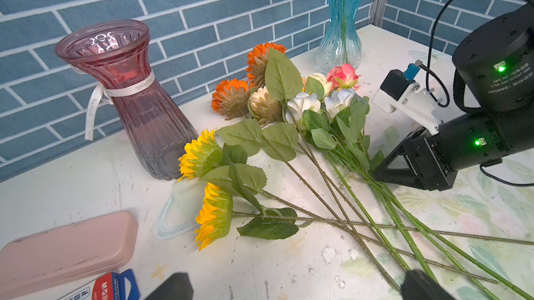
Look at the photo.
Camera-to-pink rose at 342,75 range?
49 centimetres
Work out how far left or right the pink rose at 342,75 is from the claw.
right 10 centimetres
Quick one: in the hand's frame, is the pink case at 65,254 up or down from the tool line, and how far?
down 16 centimetres
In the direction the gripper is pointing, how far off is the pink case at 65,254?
14 centimetres
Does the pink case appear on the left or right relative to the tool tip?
left
